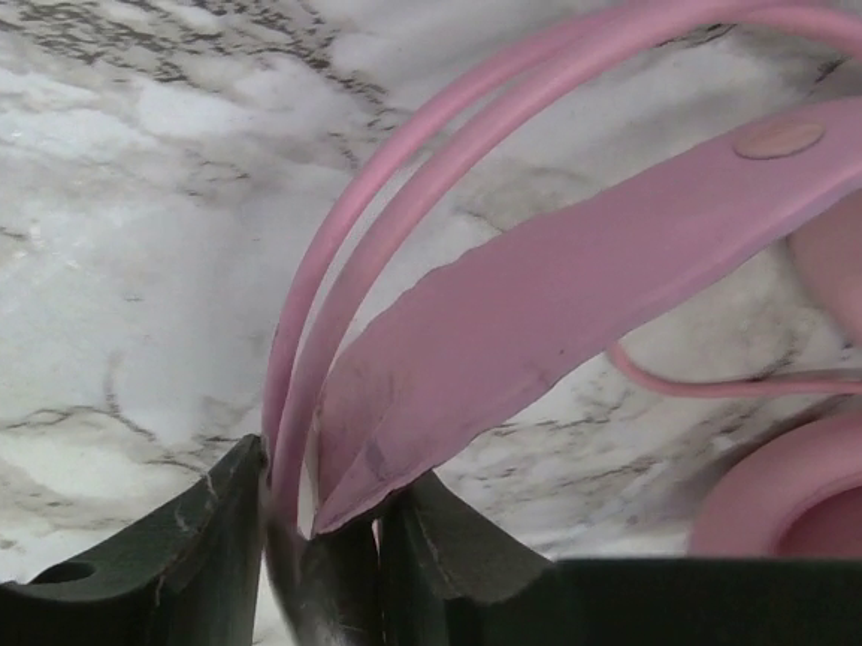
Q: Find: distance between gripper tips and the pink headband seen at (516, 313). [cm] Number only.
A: 6.4
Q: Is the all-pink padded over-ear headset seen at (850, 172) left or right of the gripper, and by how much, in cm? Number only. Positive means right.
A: +7.2
